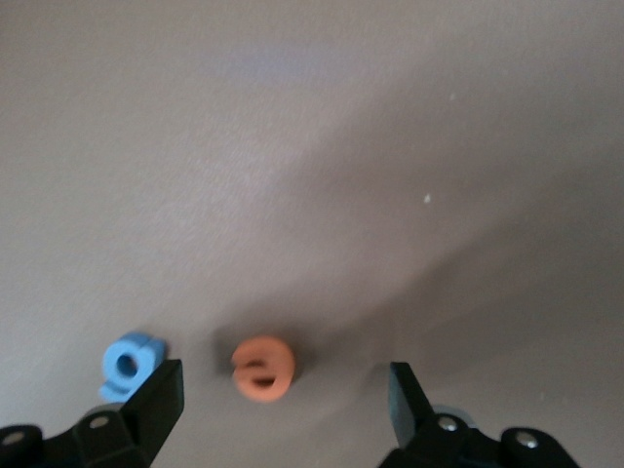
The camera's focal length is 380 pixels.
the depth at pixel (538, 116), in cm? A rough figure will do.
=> approximately 13 cm
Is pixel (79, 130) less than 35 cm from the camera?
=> yes
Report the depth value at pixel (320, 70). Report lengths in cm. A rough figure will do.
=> approximately 14 cm
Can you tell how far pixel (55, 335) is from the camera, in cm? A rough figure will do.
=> approximately 18 cm
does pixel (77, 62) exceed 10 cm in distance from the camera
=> yes
